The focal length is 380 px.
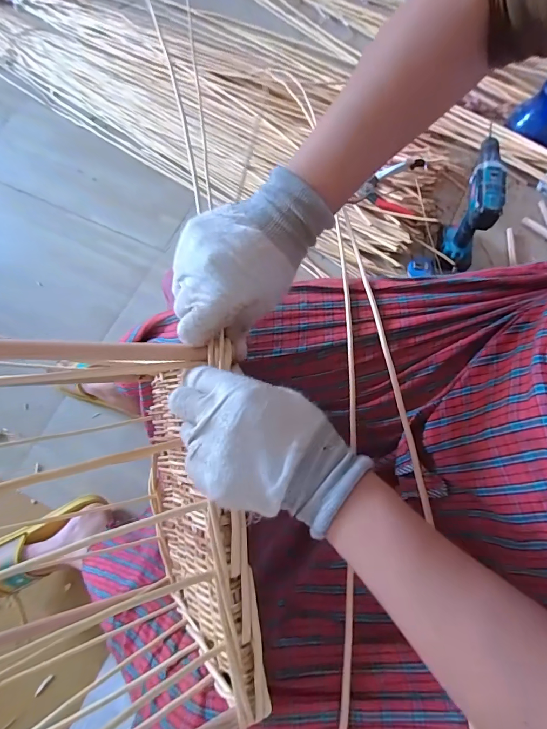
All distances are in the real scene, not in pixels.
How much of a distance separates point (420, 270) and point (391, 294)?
1.690ft

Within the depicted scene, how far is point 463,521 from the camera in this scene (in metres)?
0.353

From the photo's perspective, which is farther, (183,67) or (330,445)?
(183,67)

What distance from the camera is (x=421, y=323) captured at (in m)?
0.386

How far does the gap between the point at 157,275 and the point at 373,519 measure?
79.2cm

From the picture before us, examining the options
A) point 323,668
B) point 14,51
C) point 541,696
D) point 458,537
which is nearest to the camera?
point 541,696

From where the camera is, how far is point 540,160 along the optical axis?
0.858 metres

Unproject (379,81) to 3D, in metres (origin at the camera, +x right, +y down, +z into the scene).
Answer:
(0.082, -0.217, 0.299)

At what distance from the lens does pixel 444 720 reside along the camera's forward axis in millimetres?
288

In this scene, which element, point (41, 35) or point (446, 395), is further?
point (41, 35)

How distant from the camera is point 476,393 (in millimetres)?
354

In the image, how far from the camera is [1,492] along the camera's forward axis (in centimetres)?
77.0

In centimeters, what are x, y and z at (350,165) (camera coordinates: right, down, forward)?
(6.2, -15.9, 31.0)

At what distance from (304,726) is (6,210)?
115.9 centimetres

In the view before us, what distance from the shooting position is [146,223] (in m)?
0.969

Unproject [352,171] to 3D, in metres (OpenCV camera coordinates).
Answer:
(0.065, -0.156, 0.313)

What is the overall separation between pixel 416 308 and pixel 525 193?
0.803 metres

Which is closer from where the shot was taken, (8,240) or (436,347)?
(436,347)

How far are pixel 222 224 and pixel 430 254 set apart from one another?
28.34 inches

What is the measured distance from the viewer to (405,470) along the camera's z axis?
15.90 inches

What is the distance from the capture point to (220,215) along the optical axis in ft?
0.976

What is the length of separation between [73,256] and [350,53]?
35.34 inches

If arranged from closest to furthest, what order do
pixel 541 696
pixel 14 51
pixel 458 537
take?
pixel 541 696 < pixel 458 537 < pixel 14 51
